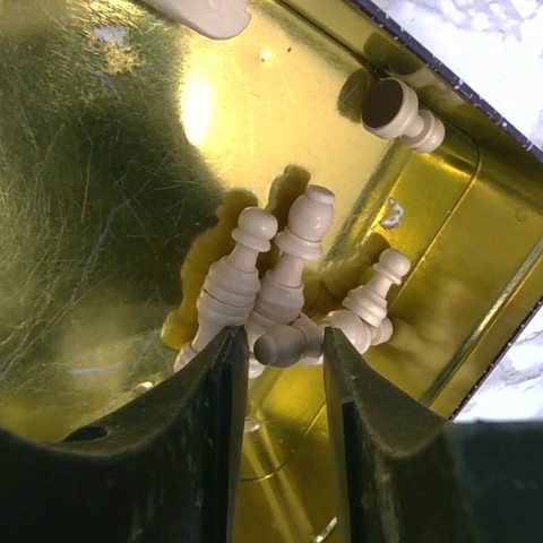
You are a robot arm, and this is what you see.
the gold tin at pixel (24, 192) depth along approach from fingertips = 0.009 m
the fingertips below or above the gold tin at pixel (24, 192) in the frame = below
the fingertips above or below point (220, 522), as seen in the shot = above
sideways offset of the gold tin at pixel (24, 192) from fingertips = left by 0.062 m
